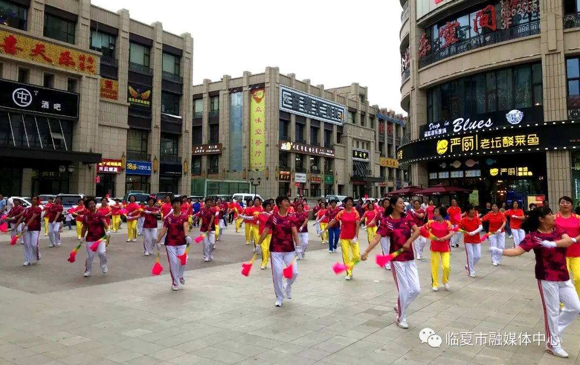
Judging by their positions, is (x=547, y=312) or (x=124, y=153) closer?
(x=547, y=312)

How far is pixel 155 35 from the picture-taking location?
39.4 metres

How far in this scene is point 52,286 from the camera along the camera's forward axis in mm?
8914

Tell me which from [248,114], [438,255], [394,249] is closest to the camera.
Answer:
[394,249]

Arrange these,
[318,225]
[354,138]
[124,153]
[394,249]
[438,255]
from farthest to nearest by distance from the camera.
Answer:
[354,138] > [124,153] > [318,225] > [438,255] > [394,249]

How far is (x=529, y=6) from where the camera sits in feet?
72.3

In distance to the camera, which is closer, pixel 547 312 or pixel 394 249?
pixel 547 312

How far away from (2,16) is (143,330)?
109 ft

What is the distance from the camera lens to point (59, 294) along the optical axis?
26.9ft

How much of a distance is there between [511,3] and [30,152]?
101ft

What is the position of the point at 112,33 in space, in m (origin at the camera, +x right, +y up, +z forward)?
(-15.43, 12.96, 36.66)

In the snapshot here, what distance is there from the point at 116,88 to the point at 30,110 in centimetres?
800

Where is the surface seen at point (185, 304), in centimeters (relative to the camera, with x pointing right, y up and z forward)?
(-187, -217, 750)

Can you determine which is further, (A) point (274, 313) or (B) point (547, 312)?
(A) point (274, 313)

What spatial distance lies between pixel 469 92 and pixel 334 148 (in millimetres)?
34336

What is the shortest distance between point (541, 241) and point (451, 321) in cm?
198

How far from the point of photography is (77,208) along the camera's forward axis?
17453mm

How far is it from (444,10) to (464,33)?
6.33 ft

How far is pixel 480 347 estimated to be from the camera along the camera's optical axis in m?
5.31

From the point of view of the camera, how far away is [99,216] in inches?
402

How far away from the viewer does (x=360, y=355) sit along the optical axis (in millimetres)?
5004

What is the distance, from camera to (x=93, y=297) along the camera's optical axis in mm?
7977

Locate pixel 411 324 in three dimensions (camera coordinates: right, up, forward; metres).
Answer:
(1.81, -2.12, 6.30)
